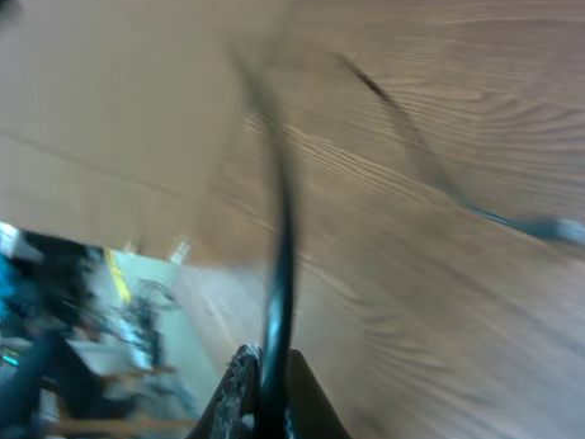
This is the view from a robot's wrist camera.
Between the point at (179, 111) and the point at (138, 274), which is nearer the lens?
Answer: The point at (179, 111)
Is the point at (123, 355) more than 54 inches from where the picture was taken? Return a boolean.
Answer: True
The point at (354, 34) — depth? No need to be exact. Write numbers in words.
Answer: Twenty-six inches
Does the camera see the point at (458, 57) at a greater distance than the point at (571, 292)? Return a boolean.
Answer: True
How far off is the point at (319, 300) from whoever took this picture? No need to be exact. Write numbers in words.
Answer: Twenty-three inches
